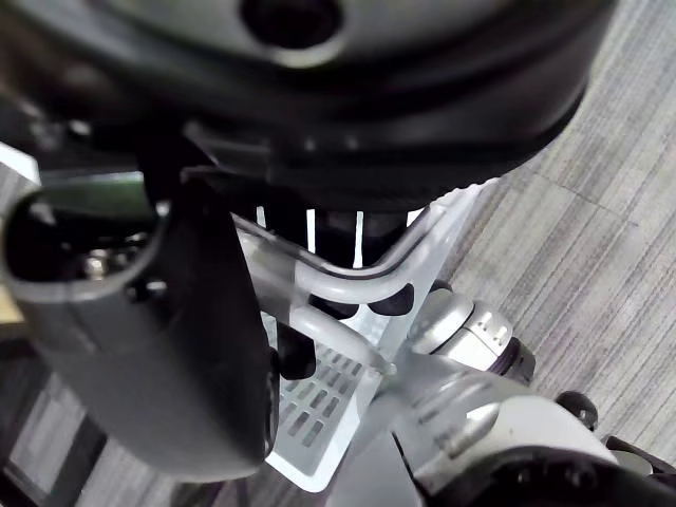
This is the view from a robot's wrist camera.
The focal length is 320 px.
### Could you check which is nearer to the camera, the handle at pixel (353, 278) or point (504, 149)?
point (504, 149)

### how far away is point (467, 447) from the camera in this shot
Measure in cm.
11.5

### What is the direct line distance between point (467, 447) and the handle at pixel (353, 278)? Measure in cm.
7.7

### quick q: point (637, 352) under 95 centimetres from the cam? (yes/no)
yes

### Could you estimate how far point (346, 349) is from the camera? Measure in cm.
10.7

### Is point (537, 311) or point (244, 371) the nearer one?
point (244, 371)

### How far does point (484, 465) lie from the point of view of this shot? Measure in cm.
10.5

